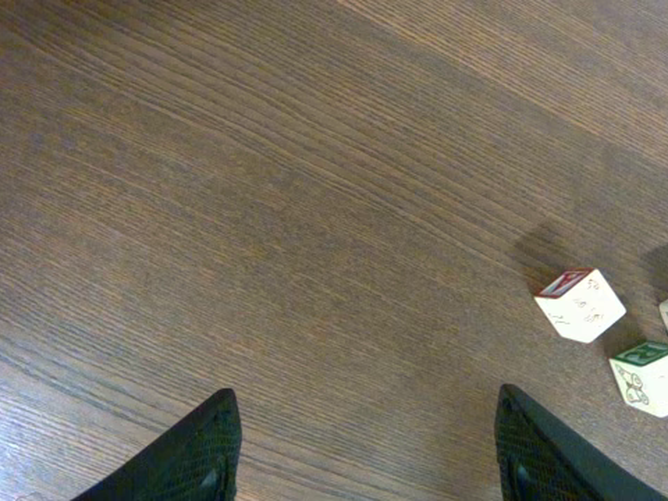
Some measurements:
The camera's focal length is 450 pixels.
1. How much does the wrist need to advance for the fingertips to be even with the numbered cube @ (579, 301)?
14.1 centimeters
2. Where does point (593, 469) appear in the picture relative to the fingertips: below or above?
below
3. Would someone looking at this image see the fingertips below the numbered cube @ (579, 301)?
yes
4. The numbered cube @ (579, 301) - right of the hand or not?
yes
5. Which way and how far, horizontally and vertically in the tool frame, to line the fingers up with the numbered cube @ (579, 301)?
11.6 centimeters to the right, 6.2 centimeters down
